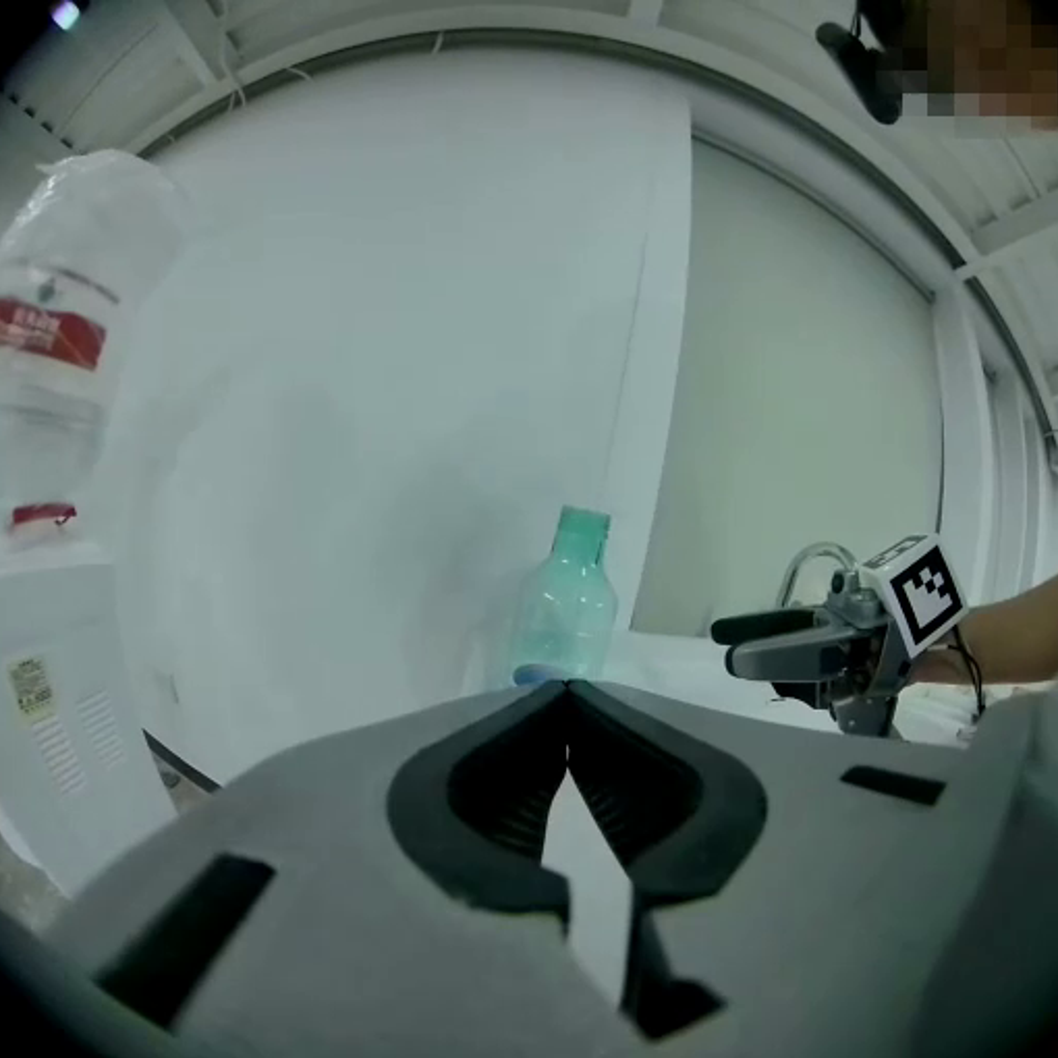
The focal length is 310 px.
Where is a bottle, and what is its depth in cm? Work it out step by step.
Location: (569, 604)
Endpoints: (521, 589), (616, 613)
Size in pixels = sqrt((616 - 521)^2 + (613 - 589)^2) = 98 px
Actual size ≈ 12.3 cm
Distance = focal length * actual size / size in pixels = 310 * 12.3 / 98 = 38.9 cm
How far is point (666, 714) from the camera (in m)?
0.078
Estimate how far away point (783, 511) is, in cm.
69.8
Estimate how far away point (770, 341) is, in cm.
68.5
